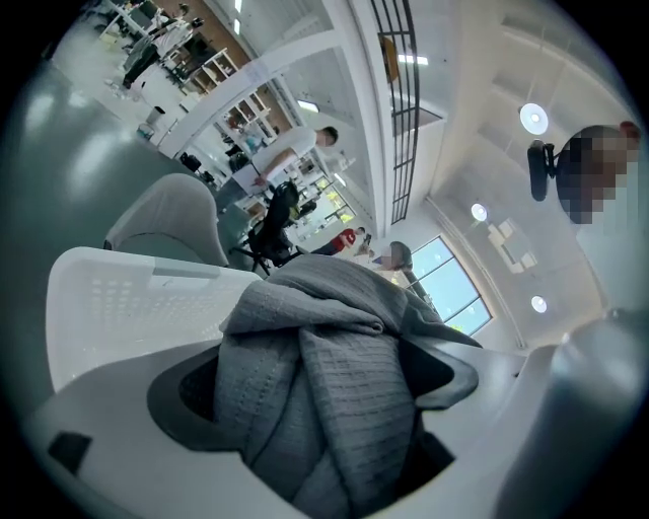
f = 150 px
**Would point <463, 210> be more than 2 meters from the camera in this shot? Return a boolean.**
true

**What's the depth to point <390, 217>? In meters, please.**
around 4.40 meters

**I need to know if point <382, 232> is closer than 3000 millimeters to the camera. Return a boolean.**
false

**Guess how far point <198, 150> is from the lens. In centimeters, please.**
around 148 centimeters

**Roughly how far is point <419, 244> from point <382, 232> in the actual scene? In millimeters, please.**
around 1386 millimeters

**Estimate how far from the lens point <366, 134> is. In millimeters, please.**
around 2015 millimeters

